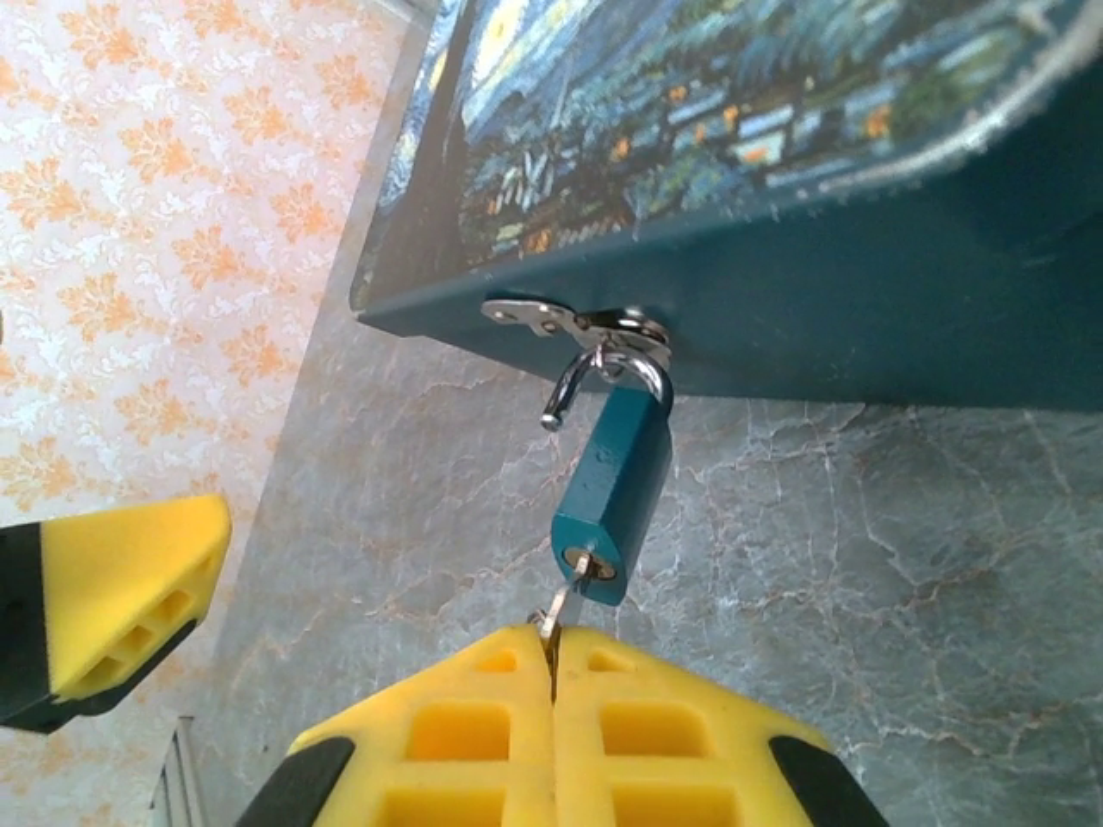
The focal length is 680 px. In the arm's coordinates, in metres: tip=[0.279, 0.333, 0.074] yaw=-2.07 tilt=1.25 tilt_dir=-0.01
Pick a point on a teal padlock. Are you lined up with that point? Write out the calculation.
Teal padlock: at (614, 488)
Going straight down, the gripper lands at: (819, 696)
Offset right in the picture ≈ 0.014 m, after correcting for the viewing angle (in raw pixels, the point is left of the landing spot)
Offset up in the picture ≈ 0.021 m
Picture right, in the arm's axes = (cos(yaw), sin(yaw)) = (cos(-2.07), sin(-2.07)) = (-0.479, -0.878)
Picture up, in the arm's axes = (-sin(yaw), cos(yaw)) = (0.878, -0.479)
Move = offset right * picture right + offset up * picture up = 0.014 * (-0.479, -0.878) + 0.021 * (0.878, -0.479) = (0.012, -0.022) m
Target = tip + move = (0.279, 0.333) + (0.012, -0.022) = (0.291, 0.311) m
Distance to move = sqrt(0.012^2 + (-0.022)^2) = 0.025 m
Lined up (within 0.02 m)? 0.025 >= 0.02, so no
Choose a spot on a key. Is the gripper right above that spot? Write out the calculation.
Key: at (569, 595)
Going straight down, the gripper lands at: (819, 696)
Offset right in the picture ≈ 0.004 m
Offset up in the picture ≈ 0.009 m
Picture right, in the arm's axes = (cos(yaw), sin(yaw)) = (cos(-2.07), sin(-2.07)) = (-0.479, -0.878)
Picture up, in the arm's axes = (-sin(yaw), cos(yaw)) = (0.878, -0.479)
Move = offset right * picture right + offset up * picture up = 0.004 * (-0.479, -0.878) + 0.009 * (0.878, -0.479) = (0.006, -0.008) m
Target = tip + move = (0.279, 0.333) + (0.006, -0.008) = (0.285, 0.325) m
Distance to move = sqrt(0.006^2 + (-0.008)^2) = 0.010 m
Lined up (within 0.02 m)? 0.010 < 0.02, so yes
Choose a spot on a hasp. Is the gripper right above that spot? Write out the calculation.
Hasp: at (559, 319)
Going straight down, the gripper lands at: (819, 696)
Offset right in the picture ≈ 0.004 m
Offset up in the picture ≈ 0.057 m
Picture right, in the arm's axes = (cos(yaw), sin(yaw)) = (cos(-2.07), sin(-2.07)) = (-0.479, -0.878)
Picture up, in the arm's axes = (-sin(yaw), cos(yaw)) = (0.878, -0.479)
Move = offset right * picture right + offset up * picture up = 0.004 * (-0.479, -0.878) + 0.057 * (0.878, -0.479) = (0.048, -0.031) m
Target = tip + move = (0.279, 0.333) + (0.048, -0.031) = (0.327, 0.302) m
Distance to move = sqrt(0.048^2 + (-0.031)^2) = 0.057 m
Lined up (within 0.02 m)? 0.057 >= 0.02, so no
